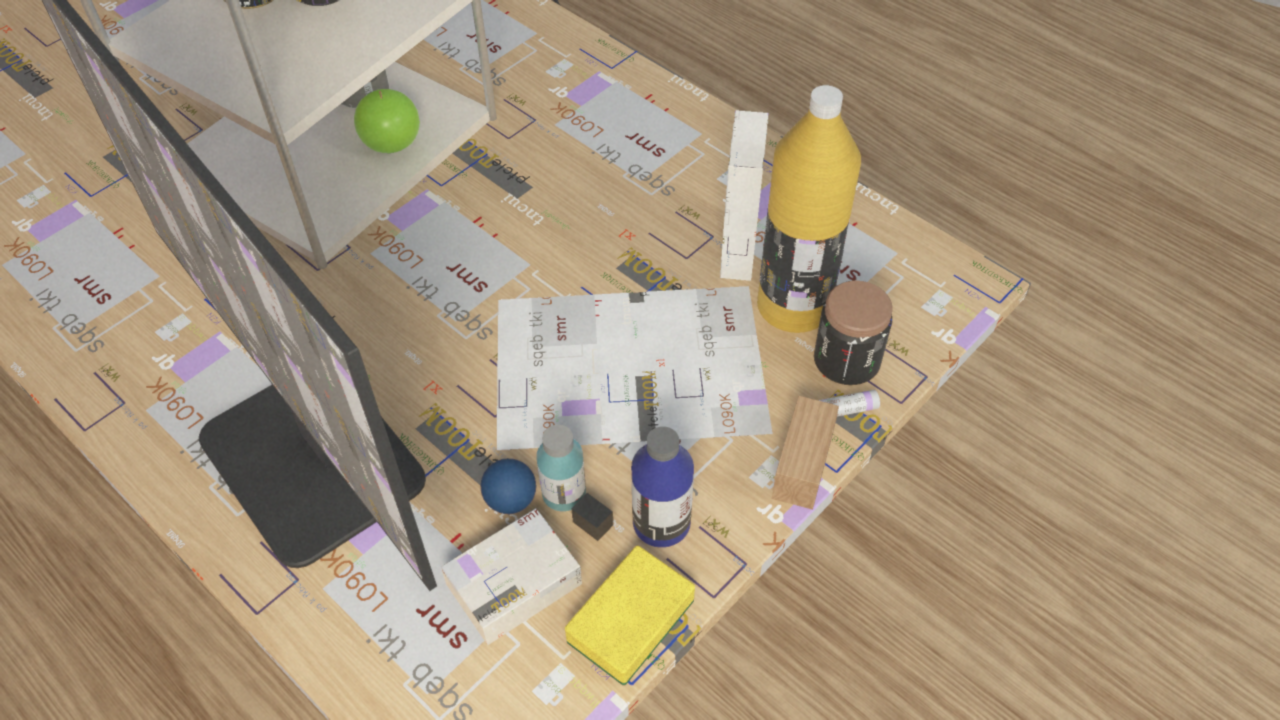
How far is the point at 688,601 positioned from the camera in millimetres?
1108

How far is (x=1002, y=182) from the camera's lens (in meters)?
2.731

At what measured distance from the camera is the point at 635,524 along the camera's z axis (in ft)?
3.800

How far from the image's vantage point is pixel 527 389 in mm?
1282

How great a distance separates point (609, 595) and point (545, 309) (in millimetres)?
390

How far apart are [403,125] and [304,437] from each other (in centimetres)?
43.8

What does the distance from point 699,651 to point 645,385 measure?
0.898 metres

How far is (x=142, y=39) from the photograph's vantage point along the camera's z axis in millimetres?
1334

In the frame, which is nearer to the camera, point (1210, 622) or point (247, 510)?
point (247, 510)

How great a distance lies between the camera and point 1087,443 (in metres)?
2.289

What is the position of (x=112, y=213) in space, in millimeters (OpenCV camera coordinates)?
(-664, -184, 1451)

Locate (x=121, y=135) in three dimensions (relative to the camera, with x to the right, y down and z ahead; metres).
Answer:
(-0.475, -0.206, 1.056)

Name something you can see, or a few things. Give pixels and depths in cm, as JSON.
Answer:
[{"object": "block", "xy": [805, 452], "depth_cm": 116.9}, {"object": "monitor", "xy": [275, 337], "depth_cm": 93.8}]

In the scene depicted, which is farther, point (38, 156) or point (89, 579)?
point (89, 579)

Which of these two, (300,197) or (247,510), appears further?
(300,197)

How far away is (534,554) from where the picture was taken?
1.115 m

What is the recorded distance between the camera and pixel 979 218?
2.661 meters

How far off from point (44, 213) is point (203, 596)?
35.37 inches
